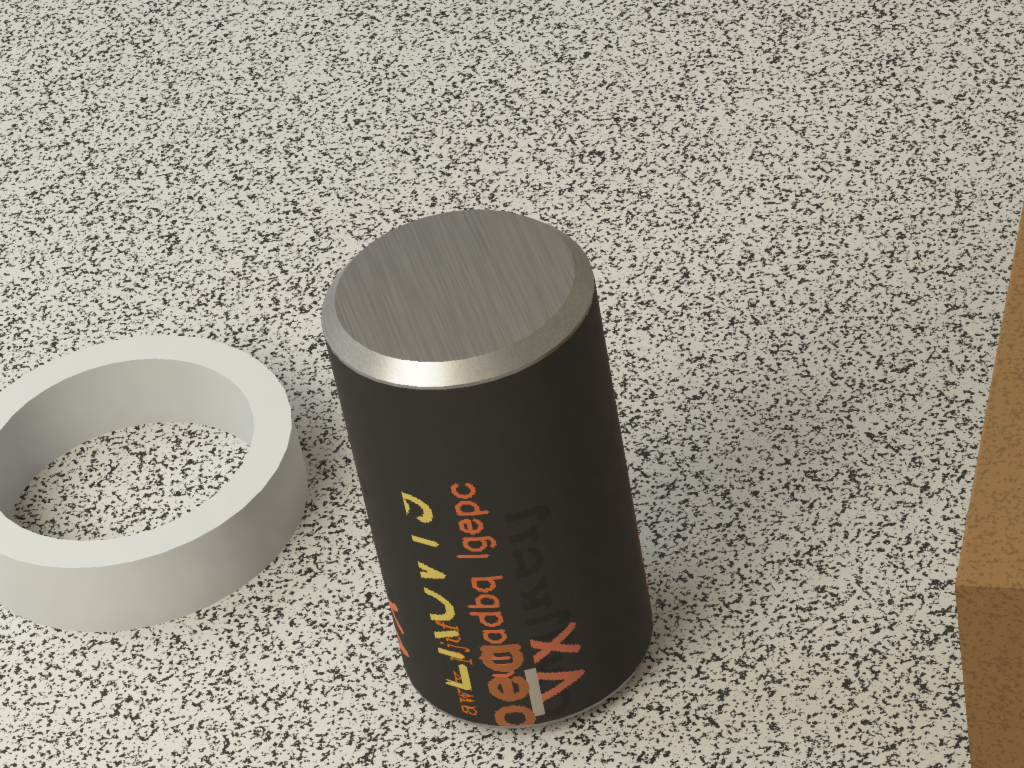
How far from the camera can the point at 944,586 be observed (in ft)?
2.776

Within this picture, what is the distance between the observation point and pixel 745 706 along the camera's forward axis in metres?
0.824

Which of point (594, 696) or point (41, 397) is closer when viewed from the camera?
point (594, 696)

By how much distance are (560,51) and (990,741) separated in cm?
36.8

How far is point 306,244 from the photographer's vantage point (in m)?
1.003

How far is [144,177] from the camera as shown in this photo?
1044 mm

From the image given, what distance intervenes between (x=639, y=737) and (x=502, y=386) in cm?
11.6

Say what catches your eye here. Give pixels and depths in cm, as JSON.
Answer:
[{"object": "can", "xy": [492, 465], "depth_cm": 76.8}]

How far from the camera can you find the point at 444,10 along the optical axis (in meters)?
1.092

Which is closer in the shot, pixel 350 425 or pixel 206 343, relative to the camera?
pixel 350 425

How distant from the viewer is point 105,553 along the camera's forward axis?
2.853 feet

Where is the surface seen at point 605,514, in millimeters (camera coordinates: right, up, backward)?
(23, -32, -798)

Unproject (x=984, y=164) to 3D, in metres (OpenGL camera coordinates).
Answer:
(0.142, 0.066, -0.982)

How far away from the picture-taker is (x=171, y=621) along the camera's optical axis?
881 millimetres

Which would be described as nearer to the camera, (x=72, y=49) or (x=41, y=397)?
(x=41, y=397)

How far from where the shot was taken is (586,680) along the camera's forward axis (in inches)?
32.27

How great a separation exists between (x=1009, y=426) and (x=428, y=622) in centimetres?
15.2

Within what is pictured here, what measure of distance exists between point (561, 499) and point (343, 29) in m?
0.350
